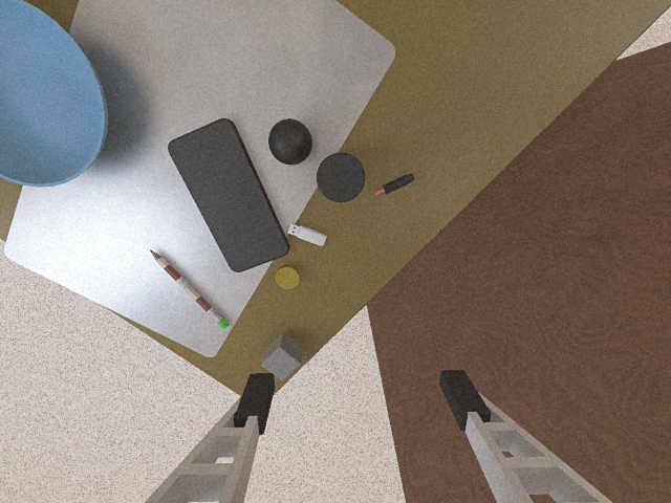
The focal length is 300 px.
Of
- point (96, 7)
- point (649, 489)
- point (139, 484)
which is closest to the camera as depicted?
point (96, 7)

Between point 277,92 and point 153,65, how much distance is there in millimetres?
122

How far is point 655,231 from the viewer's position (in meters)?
0.47

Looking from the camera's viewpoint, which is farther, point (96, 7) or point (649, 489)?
point (649, 489)

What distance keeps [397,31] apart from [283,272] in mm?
269

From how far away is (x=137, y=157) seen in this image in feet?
1.04

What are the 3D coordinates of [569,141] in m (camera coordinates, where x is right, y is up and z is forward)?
(0.643, 0.301, 0.815)

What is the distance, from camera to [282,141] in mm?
272

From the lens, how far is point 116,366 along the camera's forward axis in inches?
50.39

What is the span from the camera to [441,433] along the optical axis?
532 millimetres

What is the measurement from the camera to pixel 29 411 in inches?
53.47

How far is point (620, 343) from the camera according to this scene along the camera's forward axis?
16.08 inches

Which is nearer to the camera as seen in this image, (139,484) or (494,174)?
(494,174)

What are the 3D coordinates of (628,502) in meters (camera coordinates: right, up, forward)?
(0.305, -0.261, 0.309)

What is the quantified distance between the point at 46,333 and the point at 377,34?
1655 millimetres

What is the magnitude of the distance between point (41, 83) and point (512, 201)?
965 mm

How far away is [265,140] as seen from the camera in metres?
0.31
